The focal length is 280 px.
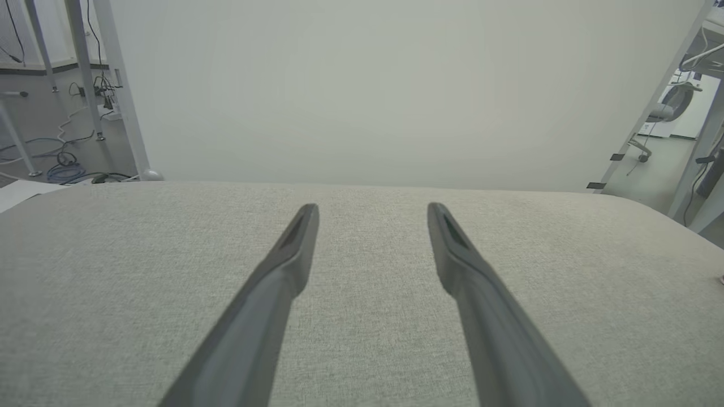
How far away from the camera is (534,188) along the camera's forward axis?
756mm

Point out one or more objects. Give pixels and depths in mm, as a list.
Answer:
- pale panel (367, 85): 558 mm

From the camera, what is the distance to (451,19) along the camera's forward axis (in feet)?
1.672

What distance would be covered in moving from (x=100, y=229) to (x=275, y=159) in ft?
1.230

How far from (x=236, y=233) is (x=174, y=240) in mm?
58

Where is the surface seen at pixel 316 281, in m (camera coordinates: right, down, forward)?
(-0.040, 0.078, 0.247)

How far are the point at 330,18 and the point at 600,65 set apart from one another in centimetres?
59.8

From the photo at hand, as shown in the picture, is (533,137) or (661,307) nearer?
(661,307)

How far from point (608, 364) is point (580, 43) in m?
0.630

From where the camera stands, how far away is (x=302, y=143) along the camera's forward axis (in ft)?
2.003

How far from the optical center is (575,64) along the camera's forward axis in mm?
582

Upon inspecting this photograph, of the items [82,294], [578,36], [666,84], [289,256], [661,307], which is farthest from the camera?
[666,84]

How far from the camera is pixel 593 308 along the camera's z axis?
0.260 meters

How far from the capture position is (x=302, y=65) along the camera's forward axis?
52.5 cm

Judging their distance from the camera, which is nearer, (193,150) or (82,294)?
(82,294)

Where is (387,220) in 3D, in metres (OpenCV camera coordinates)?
(0.033, 0.032, 0.345)

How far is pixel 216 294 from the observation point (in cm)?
22.5

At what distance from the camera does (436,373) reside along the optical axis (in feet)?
0.634
